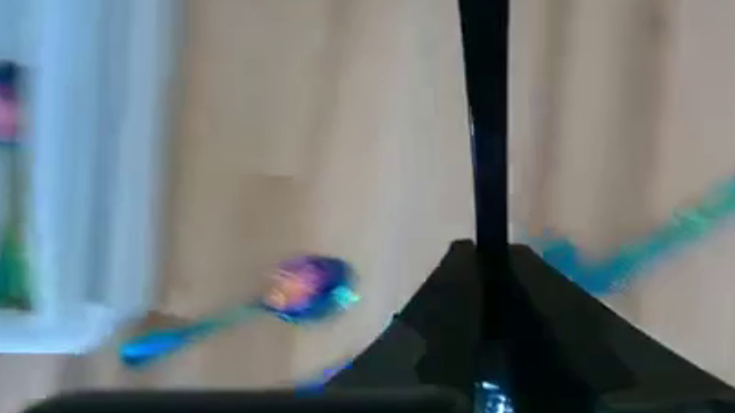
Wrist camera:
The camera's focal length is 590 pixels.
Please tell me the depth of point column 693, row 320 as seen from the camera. 25.7 centimetres
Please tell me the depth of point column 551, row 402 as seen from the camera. 7.1 centimetres
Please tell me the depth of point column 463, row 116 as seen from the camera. 29.6 centimetres
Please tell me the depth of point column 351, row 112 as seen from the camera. 31.4 centimetres
